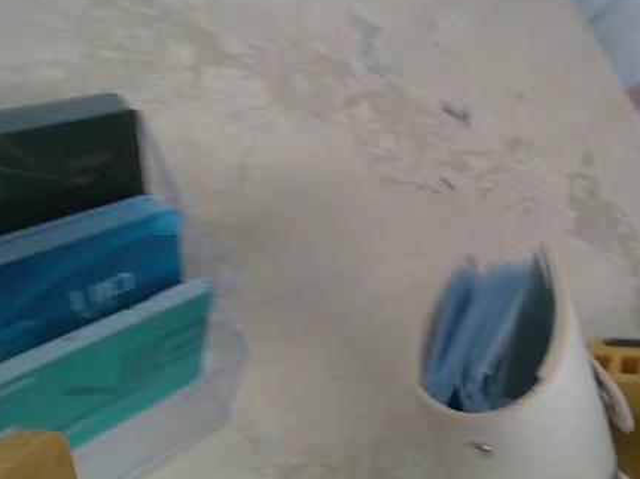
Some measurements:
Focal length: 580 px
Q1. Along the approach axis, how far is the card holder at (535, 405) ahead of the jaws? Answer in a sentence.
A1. The approach-axis offset between the TCP and the card holder at (535, 405) is 39 millimeters.

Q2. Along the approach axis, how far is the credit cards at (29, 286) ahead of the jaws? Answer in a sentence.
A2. The approach-axis offset between the TCP and the credit cards at (29, 286) is 83 millimeters.

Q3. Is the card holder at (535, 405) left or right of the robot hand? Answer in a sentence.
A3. For alignment with the card holder at (535, 405), the direction of travel is right.

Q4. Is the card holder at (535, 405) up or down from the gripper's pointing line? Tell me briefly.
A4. It's down in the gripper's frame.

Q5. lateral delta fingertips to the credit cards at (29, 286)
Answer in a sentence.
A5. In the left-right direction, the credit cards at (29, 286) are displaced from the claw by 100 millimeters left.

